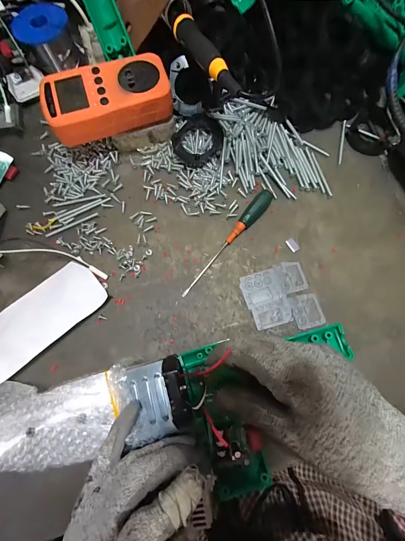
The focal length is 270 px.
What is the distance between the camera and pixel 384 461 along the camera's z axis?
15.6 cm

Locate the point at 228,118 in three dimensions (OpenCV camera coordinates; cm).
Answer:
(3.0, -18.0, 32.2)

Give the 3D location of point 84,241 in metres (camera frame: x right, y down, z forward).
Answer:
(-0.129, -0.032, 0.296)

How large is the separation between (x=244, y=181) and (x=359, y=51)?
0.212 metres

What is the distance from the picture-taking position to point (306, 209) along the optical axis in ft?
1.020

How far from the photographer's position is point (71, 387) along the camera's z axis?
0.238 m

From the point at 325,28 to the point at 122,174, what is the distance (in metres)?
0.297

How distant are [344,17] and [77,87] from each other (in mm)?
320

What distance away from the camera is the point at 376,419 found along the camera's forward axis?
0.167 metres

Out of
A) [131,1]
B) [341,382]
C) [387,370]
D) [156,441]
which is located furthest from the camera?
[131,1]

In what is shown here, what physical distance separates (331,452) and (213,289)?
16.6 centimetres

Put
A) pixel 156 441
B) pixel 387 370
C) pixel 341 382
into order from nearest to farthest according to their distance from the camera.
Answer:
pixel 341 382 < pixel 156 441 < pixel 387 370

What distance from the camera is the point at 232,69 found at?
31.6cm

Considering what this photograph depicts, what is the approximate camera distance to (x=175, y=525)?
16.4 cm

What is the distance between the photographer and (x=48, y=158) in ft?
1.063

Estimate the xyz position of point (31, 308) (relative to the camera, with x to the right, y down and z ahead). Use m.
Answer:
(-0.169, 0.038, 0.269)

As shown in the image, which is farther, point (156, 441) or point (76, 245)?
point (76, 245)

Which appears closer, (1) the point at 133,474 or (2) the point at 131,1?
(1) the point at 133,474

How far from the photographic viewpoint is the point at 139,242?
0.979ft

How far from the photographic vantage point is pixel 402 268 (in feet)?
0.946

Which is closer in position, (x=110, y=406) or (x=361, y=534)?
(x=110, y=406)

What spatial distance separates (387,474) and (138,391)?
17.9 cm

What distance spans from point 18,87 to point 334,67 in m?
0.386
